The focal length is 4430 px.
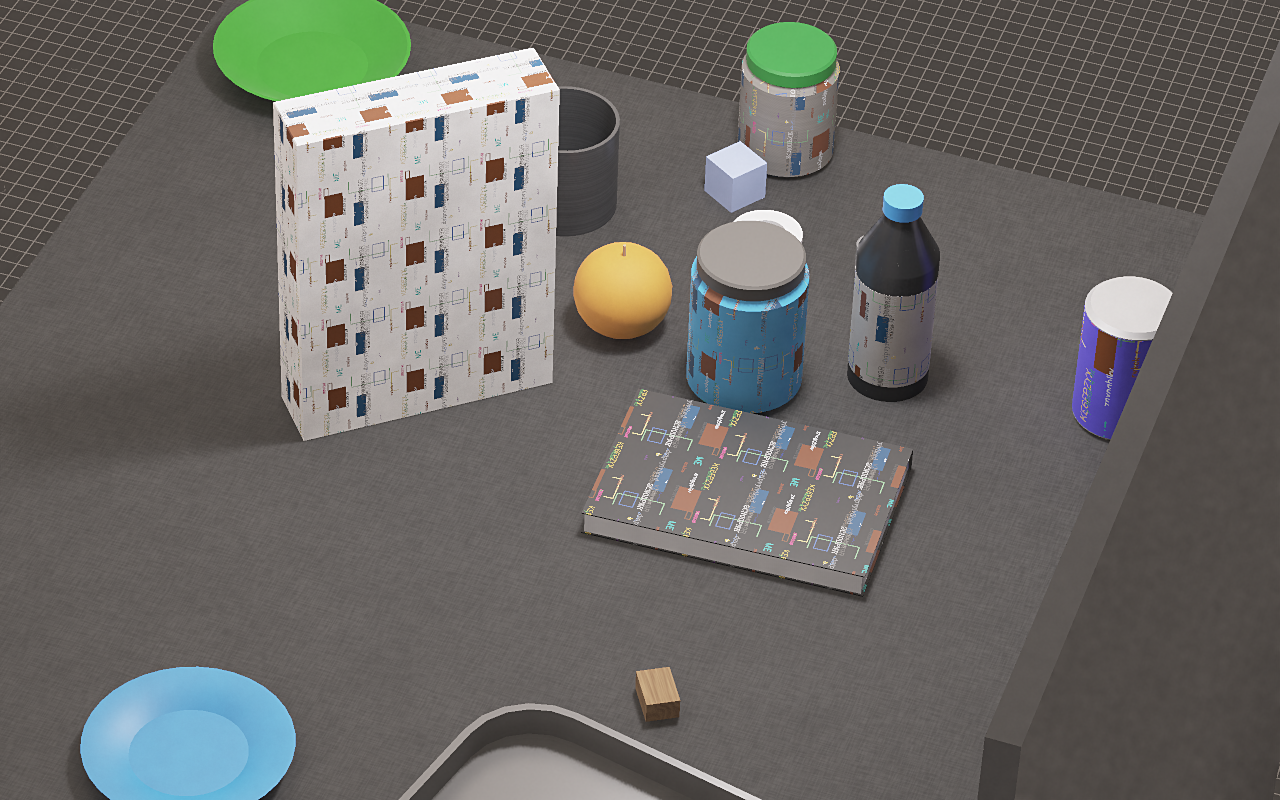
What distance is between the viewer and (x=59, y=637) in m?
3.19

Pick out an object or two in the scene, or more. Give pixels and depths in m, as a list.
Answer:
- book [748,492]: 3.302 m
- can [1114,348]: 3.326 m

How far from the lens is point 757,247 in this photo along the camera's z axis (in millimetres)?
3349

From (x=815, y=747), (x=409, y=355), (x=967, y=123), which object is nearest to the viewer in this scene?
(x=815, y=747)

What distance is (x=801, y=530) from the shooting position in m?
3.27

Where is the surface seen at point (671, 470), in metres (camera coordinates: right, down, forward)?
(0.024, 0.053, 3.317)

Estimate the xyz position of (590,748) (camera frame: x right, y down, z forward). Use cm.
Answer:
(-3.5, 24.5, 311.8)

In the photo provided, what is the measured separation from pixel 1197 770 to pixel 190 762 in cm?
74.5

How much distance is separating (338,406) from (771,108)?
0.47 m

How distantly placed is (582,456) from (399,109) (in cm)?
32.2

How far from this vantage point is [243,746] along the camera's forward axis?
311.1cm

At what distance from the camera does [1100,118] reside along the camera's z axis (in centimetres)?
523.3

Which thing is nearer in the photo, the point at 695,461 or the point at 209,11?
the point at 695,461

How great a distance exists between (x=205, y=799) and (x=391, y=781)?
13.1cm

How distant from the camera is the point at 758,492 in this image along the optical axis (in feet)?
10.83

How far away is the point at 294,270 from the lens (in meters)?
3.26

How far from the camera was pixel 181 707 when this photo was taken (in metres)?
3.14

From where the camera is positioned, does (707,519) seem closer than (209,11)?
Yes
